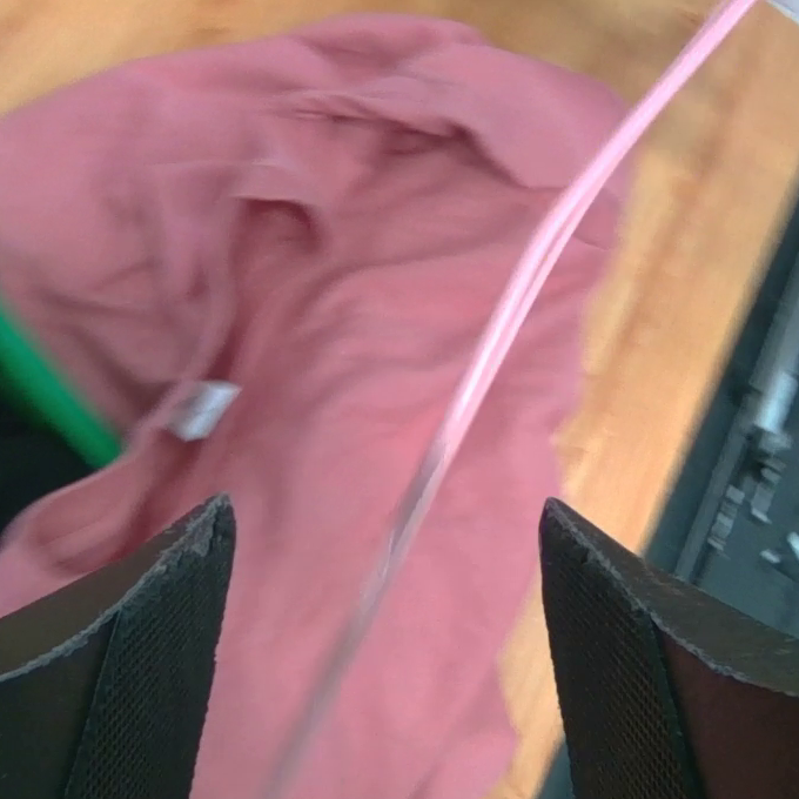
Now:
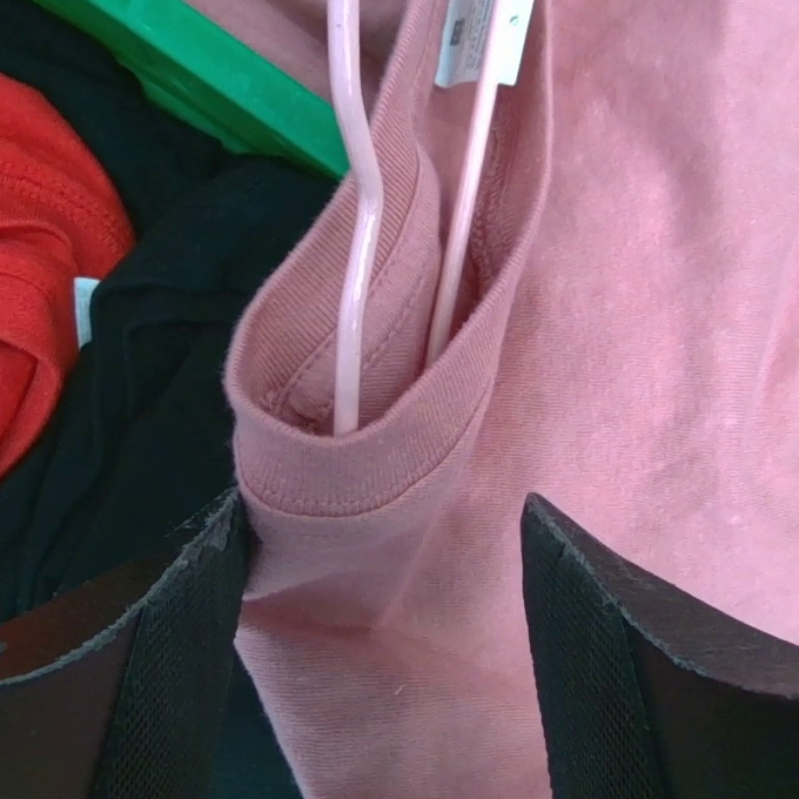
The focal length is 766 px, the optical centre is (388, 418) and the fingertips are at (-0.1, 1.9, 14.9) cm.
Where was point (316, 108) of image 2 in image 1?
[83, 416]
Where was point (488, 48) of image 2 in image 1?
[197, 417]
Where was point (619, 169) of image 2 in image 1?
[241, 488]
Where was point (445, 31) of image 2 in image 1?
[182, 402]
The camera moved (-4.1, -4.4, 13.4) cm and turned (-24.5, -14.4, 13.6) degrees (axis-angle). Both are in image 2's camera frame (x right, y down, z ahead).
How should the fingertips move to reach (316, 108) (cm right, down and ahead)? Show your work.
Same point in image 1: (83, 416)
Lens distortion: small
Without the rotation = (83, 416) rotated by (24.5, 14.4, -13.6) degrees = (244, 134)
Shift in x = 244 − 316 = -72 px
Pixels from centre = 244 − 388 = -144 px
Depth = (focal length × move right − pixels from centre × move ahead) / shift = (766 × (-4.1) − (-144) × 13.4) / (-72) = (-3140.6 − (-1929.6)) / (-72) = -1211 / (-72) = 16.8 cm
Right of the camera = (x − centre x) × depth / focal length = (316 − 388) × 16.8 / 766 = -1.6 cm
Down from the camera = (y − centre y) × depth / focal length = (108 − 418) × 16.8 / 766 = -6.8 cm
Offset = (right, down, depth) − fingertips = (-1.6, -6.8, 16.8) − (-0.1, 1.9, 14.9) = (-1.5, -8.7, 1.9) cm
If I closed now, would that point be between the fingertips? no
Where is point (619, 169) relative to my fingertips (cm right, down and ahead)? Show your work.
Same point in image 1: (241, 488)
Lens distortion: small
Without the rotation = (241, 488) rotated by (24.5, 14.4, -13.6) degrees = (415, 164)
Shift in x = 415 − 619 = -204 px
Pixels from centre = 415 − 388 = 27 px
Depth = (focal length × move right − pixels from centre × move ahead) / shift = (766 × (-4.1) − 27 × 13.4) / (-204) = (-3140.6 − 361.8) / (-204) = -3502.4 / (-204) = 17.2 cm
Right of the camera = (x − centre x) × depth / focal length = (619 − 388) × 17.2 / 766 = 5.2 cm
Down from the camera = (y − centre y) × depth / focal length = (169 − 418) × 17.2 / 766 = -5.6 cm
Offset = (right, down, depth) − fingertips = (5.2, -5.6, 17.2) − (-0.1, 1.9, 14.9) = (5.3, -7.5, 2.3) cm
If I closed now, would that point be between the fingertips? no
